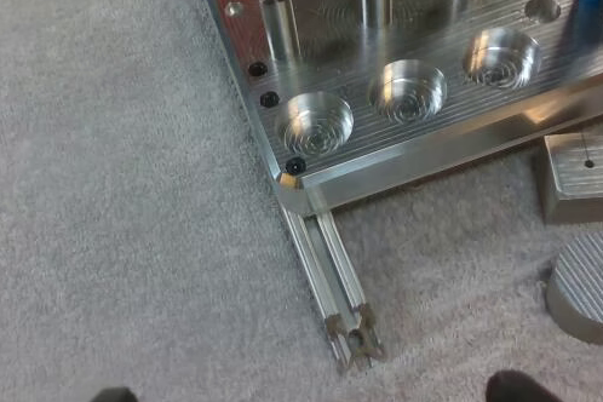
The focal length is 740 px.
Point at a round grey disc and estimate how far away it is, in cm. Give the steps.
Pixel: (601, 292)
Edge pixels: (601, 233), (601, 343)
Size in pixels = 343 - 233 = 110 px
Physical size: about 5.4 cm
Distance = focal length * physical size / size in pixels = 740 * 5.4 / 110 = 36.3 cm
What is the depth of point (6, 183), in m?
0.463
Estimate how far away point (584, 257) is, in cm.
36.2
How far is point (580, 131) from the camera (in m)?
0.427
